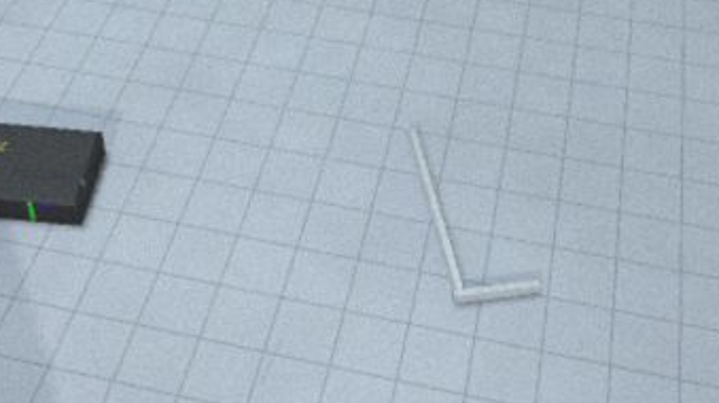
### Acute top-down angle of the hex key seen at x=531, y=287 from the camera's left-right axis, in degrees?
80

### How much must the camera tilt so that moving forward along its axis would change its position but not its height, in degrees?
50

